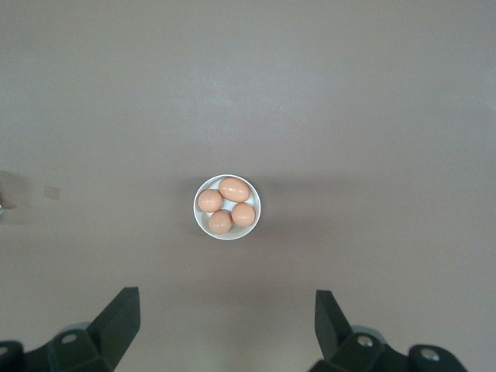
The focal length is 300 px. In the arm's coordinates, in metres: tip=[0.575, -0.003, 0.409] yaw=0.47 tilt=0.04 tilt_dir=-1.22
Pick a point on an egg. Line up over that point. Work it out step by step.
Egg: at (233, 189)
Spot straight below the gripper: (242, 189)
Offset right in the image ≈ -0.016 m
Offset up in the image ≈ 0.000 m
Image right, in the arm's axes = (cos(yaw), sin(yaw)) = (cos(0.47), sin(0.47)) = (0.892, 0.453)
Image up, in the arm's axes = (-sin(yaw), cos(yaw)) = (-0.453, 0.892)
Move = offset right × image right + offset up × image up = -0.016 × (0.892, 0.453) + 0.000 × (-0.453, 0.892) = (-0.014, -0.007) m
Target = tip + move = (0.575, -0.003) + (-0.014, -0.007) = (0.561, -0.010) m
Length of the move = √((-0.014)² + (-0.007)²) = 0.016 m
Lined up already (within 0.02 m)? 0.016 < 0.02, so yes
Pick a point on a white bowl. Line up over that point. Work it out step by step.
White bowl: at (236, 232)
Spot straight below the gripper: (242, 189)
Offset right in the image ≈ -0.012 m
Offset up in the image ≈ -0.081 m
Image right, in the arm's axes = (cos(yaw), sin(yaw)) = (cos(0.47), sin(0.47)) = (0.892, 0.453)
Image up, in the arm's axes = (-sin(yaw), cos(yaw)) = (-0.453, 0.892)
Move = offset right × image right + offset up × image up = -0.012 × (0.892, 0.453) + (-0.081) × (-0.453, 0.892) = (0.026, -0.078) m
Target = tip + move = (0.575, -0.003) + (0.026, -0.078) = (0.601, -0.081) m
Length of the move = √(0.026² + (-0.078)²) = 0.082 m
Lined up already (within 0.02 m)? 0.082 ≥ 0.02, so no
